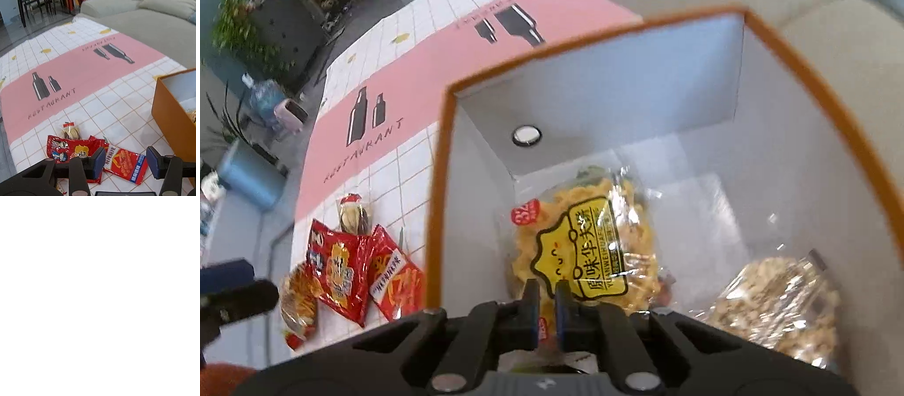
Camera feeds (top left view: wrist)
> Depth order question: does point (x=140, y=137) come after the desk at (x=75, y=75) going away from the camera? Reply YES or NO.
NO
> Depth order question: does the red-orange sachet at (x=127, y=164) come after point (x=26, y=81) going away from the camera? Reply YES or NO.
NO
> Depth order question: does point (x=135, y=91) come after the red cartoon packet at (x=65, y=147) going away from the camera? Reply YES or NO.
YES
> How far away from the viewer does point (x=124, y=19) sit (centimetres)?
83.1cm
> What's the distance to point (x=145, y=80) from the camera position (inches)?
17.6in
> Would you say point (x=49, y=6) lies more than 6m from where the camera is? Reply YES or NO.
NO
